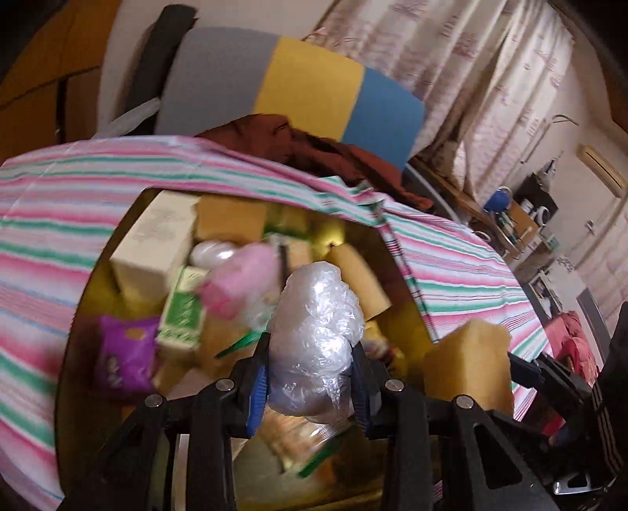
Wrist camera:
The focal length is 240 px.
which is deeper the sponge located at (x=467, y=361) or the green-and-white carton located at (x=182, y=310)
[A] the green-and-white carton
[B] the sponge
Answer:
[A] the green-and-white carton
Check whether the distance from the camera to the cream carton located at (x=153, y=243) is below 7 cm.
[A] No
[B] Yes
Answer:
[A] No
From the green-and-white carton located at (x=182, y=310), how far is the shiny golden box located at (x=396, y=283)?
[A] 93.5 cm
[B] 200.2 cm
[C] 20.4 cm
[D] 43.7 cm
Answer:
[C] 20.4 cm
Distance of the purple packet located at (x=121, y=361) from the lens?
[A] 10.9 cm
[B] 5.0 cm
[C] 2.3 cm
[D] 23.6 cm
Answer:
[A] 10.9 cm
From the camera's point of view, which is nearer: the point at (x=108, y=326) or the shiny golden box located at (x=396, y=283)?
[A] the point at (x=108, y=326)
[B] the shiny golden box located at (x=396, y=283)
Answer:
[A] the point at (x=108, y=326)
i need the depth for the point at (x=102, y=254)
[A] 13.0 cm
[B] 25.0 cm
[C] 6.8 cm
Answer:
[A] 13.0 cm
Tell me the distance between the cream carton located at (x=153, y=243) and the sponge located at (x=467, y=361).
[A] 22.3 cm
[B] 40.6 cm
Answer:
[A] 22.3 cm
